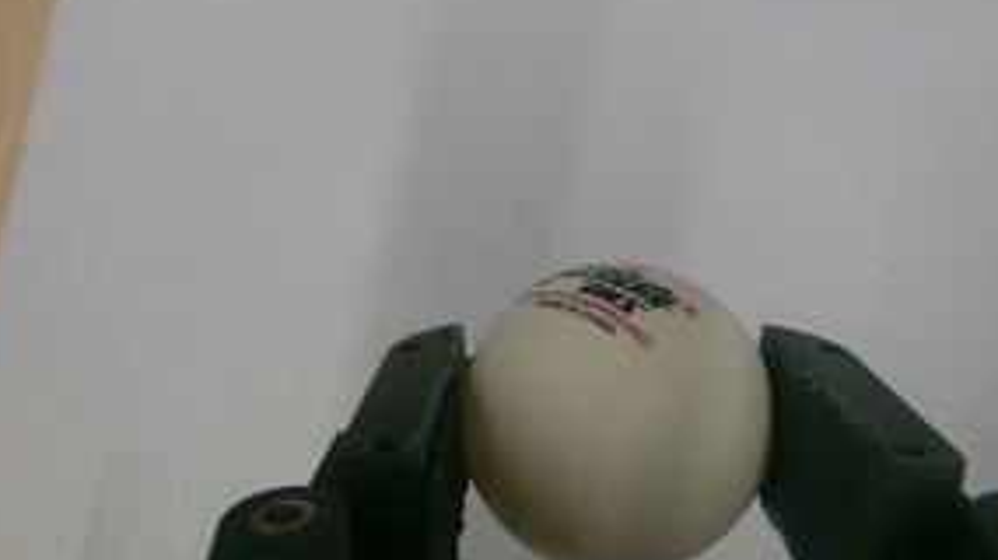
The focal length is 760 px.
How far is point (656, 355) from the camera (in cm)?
7.3
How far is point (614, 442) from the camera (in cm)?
7.2
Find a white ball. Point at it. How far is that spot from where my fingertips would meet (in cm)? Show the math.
Where the fingertips would meet: pixel (611, 390), depth ≈ 11.4 cm
White ball: pixel (614, 400), depth ≈ 7.2 cm
Forward = object depth - fingertip depth = 7.2 - 11.4 = -4.2 cm
Right of the fingertips ≈ -0.3 cm
Down from the fingertips ≈ -0.2 cm
Total distance = sqrt(forward^2 + right^2 + down^2) = sqrt((-4.2)^2 + (-0.3)^2 + (-0.2)^2) = 4.2 cm
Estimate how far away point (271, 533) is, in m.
0.064
